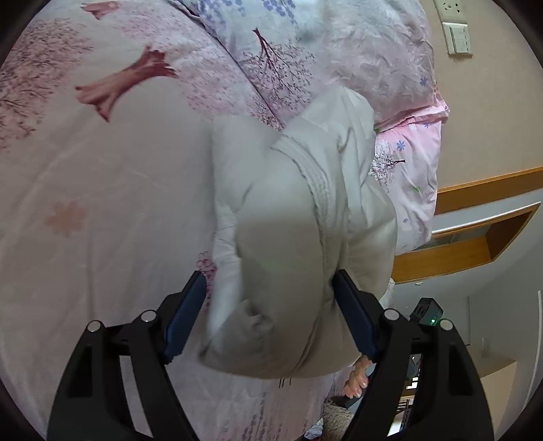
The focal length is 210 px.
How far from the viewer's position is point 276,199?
0.11 m

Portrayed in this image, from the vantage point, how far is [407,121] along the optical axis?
0.36 m

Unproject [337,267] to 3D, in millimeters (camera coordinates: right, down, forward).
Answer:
(39, 27, 116)

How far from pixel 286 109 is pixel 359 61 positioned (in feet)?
0.48

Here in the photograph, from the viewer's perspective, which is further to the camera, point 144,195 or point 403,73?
point 403,73

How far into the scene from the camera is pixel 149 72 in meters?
0.12

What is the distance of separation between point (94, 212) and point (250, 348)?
11.5 cm

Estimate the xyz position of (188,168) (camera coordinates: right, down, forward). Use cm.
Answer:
(-6.4, -4.1, 15.0)

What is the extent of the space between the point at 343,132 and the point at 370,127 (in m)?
0.04

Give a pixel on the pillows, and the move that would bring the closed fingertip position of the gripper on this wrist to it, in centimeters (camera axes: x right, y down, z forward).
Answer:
[339,58], offset (10.1, -27.1, 8.8)

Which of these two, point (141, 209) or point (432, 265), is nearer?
point (141, 209)

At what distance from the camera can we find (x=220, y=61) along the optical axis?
198 mm

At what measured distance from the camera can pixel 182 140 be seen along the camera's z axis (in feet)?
0.48

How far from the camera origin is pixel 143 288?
0.10 m

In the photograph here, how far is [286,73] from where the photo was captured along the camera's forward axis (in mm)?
229

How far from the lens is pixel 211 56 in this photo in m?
0.18

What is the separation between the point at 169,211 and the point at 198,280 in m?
0.06

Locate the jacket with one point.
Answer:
(299, 237)

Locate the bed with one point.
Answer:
[85, 204]

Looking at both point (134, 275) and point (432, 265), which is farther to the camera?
point (432, 265)
